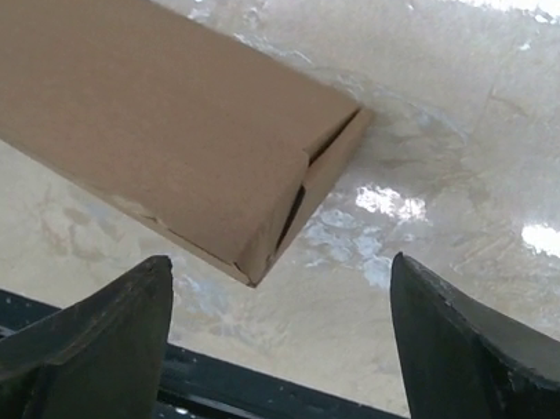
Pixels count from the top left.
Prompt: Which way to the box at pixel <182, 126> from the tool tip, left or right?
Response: Left.

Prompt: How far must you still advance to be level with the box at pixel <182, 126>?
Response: 6.6 cm.

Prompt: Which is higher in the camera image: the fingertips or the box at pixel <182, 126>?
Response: The box at pixel <182, 126>.

